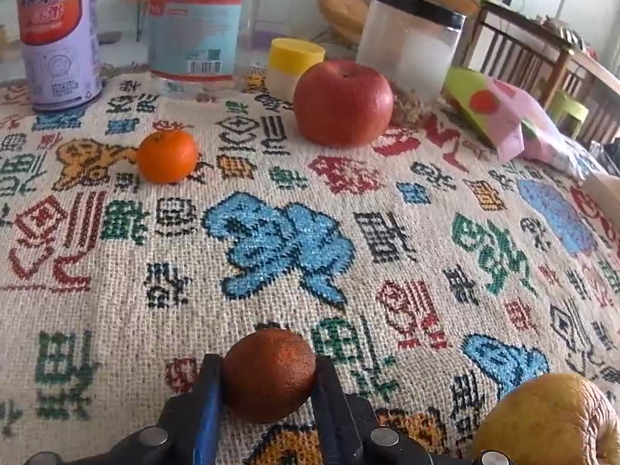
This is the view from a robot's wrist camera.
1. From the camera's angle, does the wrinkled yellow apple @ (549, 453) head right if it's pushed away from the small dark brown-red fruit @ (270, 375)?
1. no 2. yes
2. yes
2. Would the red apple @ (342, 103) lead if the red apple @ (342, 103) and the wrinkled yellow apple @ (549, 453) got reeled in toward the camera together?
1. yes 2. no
2. no
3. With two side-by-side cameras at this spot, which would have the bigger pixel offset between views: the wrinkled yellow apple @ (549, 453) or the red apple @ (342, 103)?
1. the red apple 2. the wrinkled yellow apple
2. the wrinkled yellow apple
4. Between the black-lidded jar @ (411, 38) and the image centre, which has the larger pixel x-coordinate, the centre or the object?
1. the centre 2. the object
2. the object
